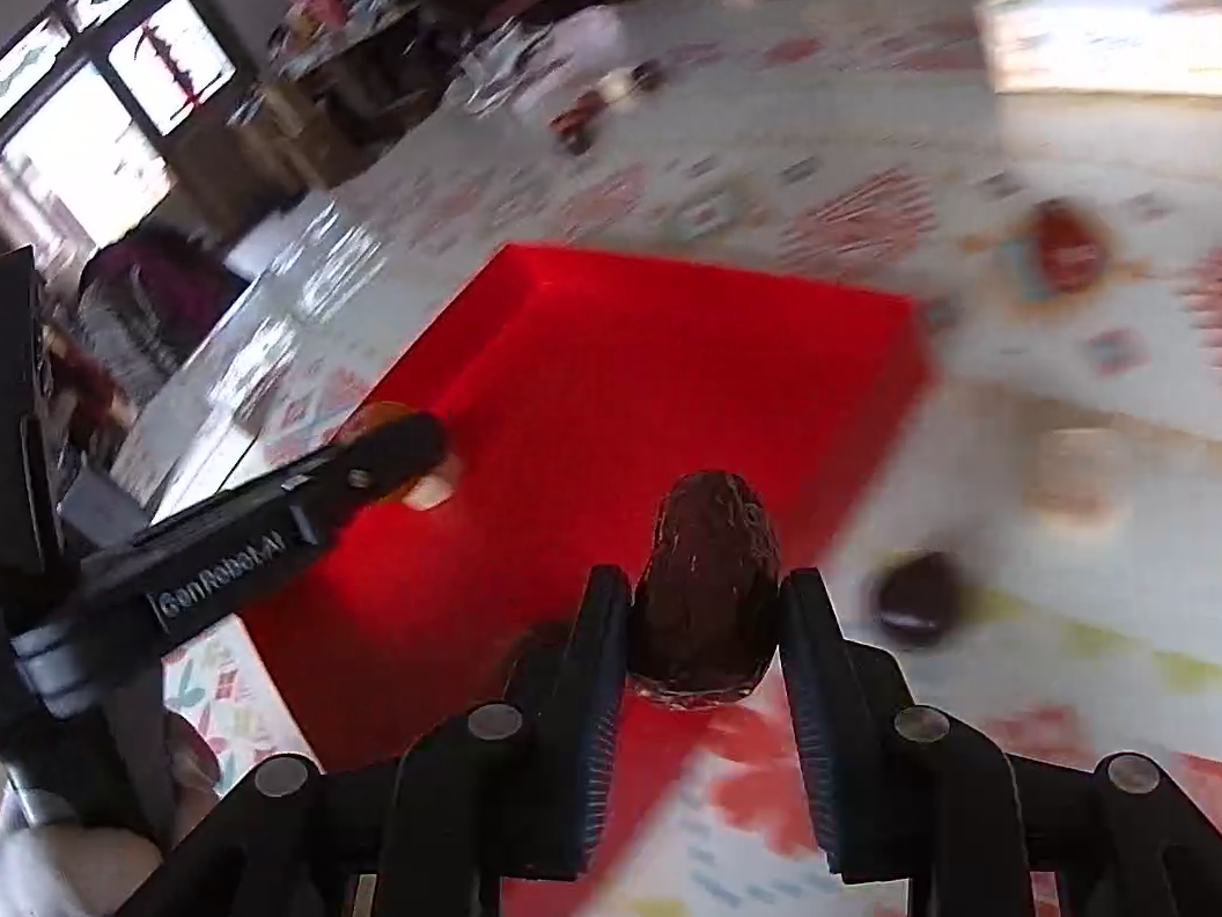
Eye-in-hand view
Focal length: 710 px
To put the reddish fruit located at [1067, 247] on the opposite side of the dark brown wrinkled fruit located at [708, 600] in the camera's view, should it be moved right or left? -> left
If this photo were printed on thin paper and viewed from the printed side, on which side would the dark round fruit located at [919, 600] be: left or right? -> right
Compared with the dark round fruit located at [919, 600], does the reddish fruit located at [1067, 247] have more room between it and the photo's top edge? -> no
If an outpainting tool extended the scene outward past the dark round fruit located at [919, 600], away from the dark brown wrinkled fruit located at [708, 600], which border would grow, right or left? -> right
